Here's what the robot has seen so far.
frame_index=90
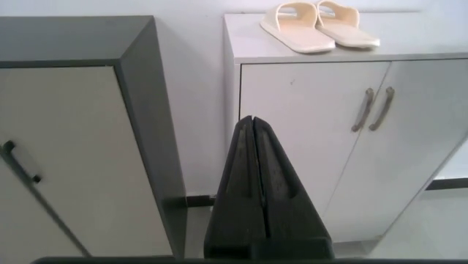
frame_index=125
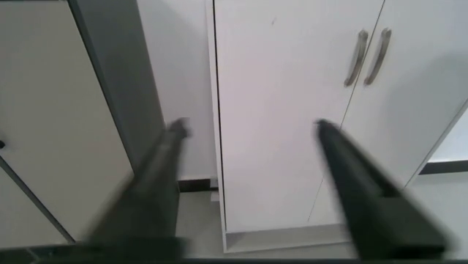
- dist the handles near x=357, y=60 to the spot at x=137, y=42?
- approx. 18.7in
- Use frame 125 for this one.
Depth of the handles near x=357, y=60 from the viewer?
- approx. 16.2in
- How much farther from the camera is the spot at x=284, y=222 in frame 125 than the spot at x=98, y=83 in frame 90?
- 15.6in
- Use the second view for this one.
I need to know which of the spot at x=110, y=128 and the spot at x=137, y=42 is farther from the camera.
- the spot at x=137, y=42
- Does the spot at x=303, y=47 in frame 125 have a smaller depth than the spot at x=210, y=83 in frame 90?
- yes
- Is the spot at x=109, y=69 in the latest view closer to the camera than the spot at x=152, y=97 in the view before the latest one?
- yes
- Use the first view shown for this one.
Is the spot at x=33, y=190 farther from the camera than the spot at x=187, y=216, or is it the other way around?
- the spot at x=187, y=216
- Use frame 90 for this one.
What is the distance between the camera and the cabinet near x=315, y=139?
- approx. 20.2in
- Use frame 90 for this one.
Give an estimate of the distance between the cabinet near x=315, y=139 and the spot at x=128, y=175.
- approx. 16.0in
